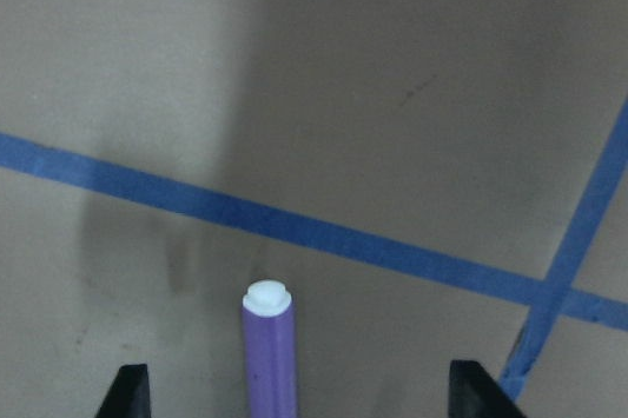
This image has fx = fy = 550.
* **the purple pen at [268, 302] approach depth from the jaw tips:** 1.1 centimeters.
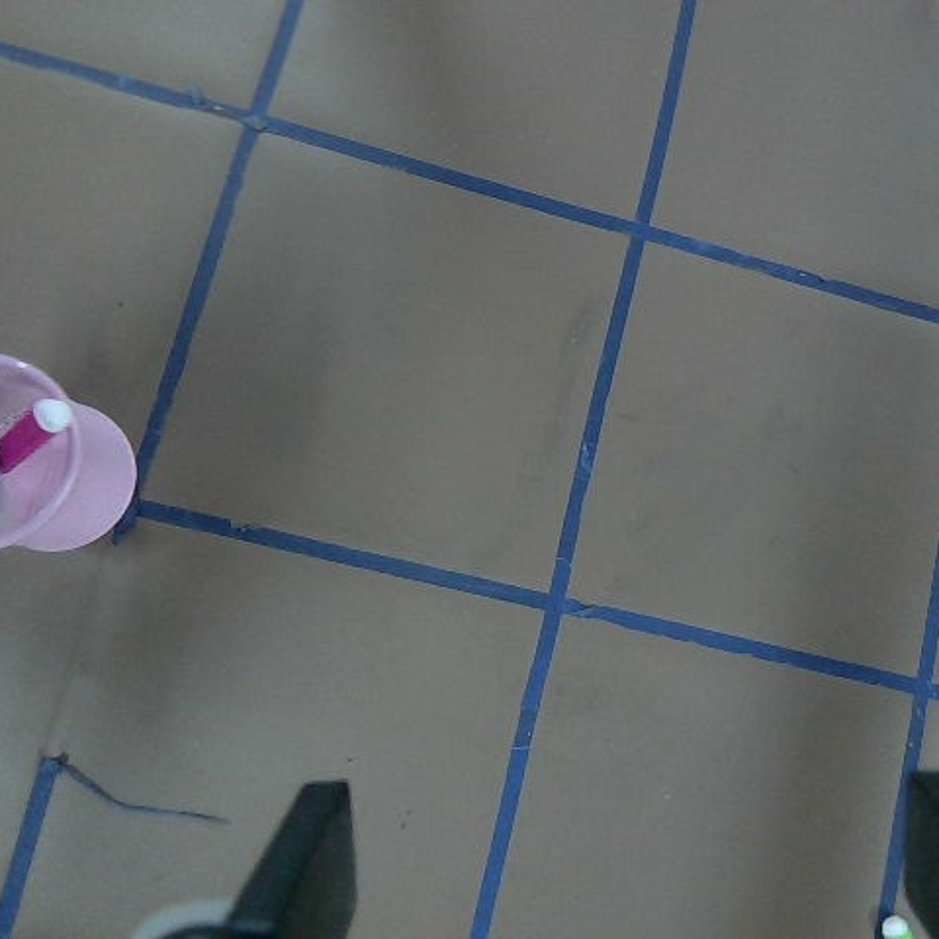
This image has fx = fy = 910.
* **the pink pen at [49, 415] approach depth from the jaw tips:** 25.7 centimeters.
